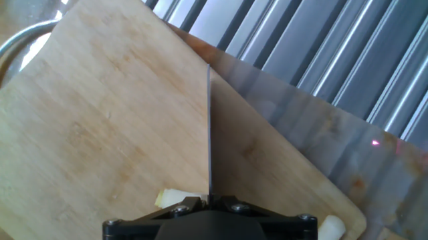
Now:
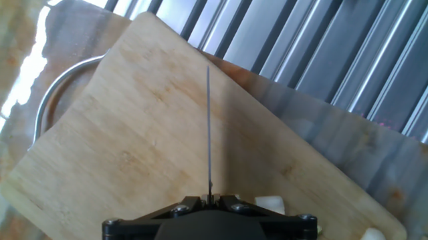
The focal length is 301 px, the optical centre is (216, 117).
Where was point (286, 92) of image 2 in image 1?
[252, 72]
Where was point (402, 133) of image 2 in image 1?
[366, 121]
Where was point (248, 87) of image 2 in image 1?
[213, 63]
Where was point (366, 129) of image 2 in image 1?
[330, 114]
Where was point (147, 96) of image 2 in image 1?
[104, 64]
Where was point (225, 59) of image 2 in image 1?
[190, 33]
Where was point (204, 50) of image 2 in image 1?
[169, 22]
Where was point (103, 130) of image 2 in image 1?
[53, 98]
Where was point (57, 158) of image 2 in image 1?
[1, 126]
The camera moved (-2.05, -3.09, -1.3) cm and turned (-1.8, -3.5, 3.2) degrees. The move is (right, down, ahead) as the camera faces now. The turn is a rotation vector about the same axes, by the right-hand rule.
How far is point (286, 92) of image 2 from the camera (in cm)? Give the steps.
Match in image 1: (252, 72)
Lens distortion: small
Corrected for the turn = (252, 72) rotated by (1.8, 3.5, -3.2) degrees = (268, 59)
Disparity in y = 59 − 92 = -33 px
Pixels from centre = 59 − 117 = -58 px
Depth = (focal length × move down − pixels from centre × move ahead) ÷ disparity = (301 × (-3.09) − (-58) × (-1.3)) ÷ (-33) = (-930.09 − 75.4) ÷ (-33) = -1005.49 ÷ (-33) = 30.5 cm
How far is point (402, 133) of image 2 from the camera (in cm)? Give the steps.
Match in image 1: (366, 121)
Lens distortion: small
Corrected for the turn = (366, 121) rotated by (1.8, 3.5, -3.2) degrees = (390, 102)
Disparity in y = 102 − 133 = -31 px
Pixels from centre = 102 − 117 = -15 px
Depth = (focal length × move down − pixels from centre × move ahead) ÷ disparity = (301 × (-3.09) − (-15) × (-1.3)) ÷ (-31) = (-930.09 − 19.5) ÷ (-31) = -949.59 ÷ (-31) = 30.6 cm
